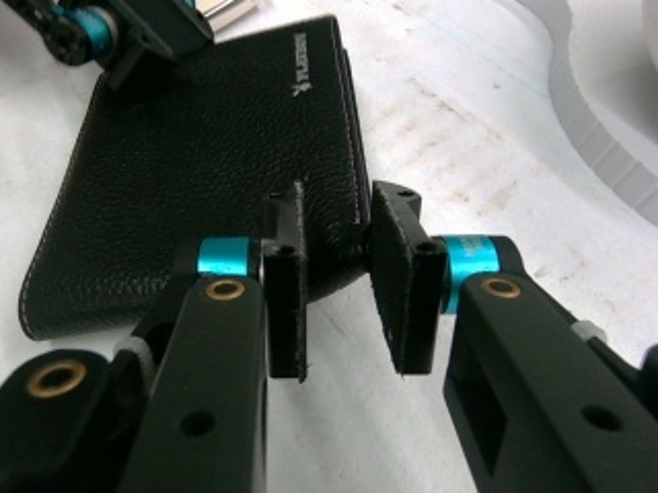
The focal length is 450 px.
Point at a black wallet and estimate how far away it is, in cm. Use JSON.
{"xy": [243, 128], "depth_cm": 13.4}
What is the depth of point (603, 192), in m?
0.160
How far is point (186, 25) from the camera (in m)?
0.167
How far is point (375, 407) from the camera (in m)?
0.119
